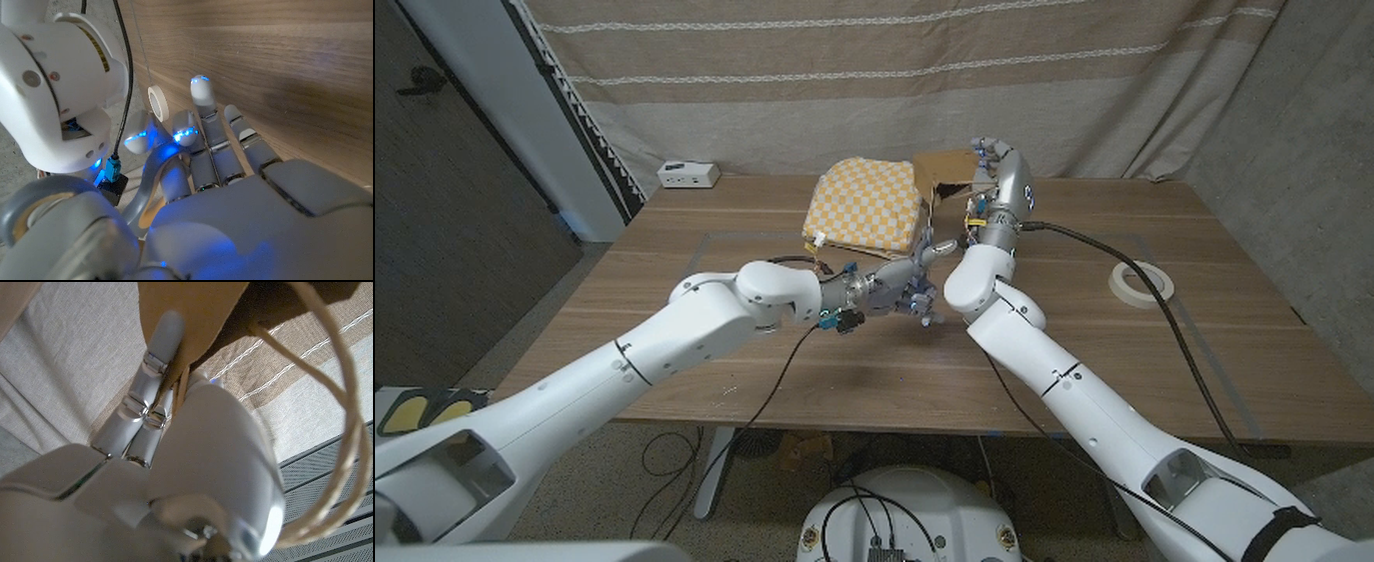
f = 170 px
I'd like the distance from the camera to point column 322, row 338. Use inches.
17.7 inches.
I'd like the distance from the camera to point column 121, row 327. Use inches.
17.4 inches.
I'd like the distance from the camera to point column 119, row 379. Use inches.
19.9 inches.
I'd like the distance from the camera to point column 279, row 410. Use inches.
21.5 inches.
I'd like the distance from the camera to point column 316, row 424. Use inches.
22.9 inches.
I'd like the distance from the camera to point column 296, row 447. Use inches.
24.8 inches.
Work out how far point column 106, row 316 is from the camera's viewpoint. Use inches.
17.0 inches.
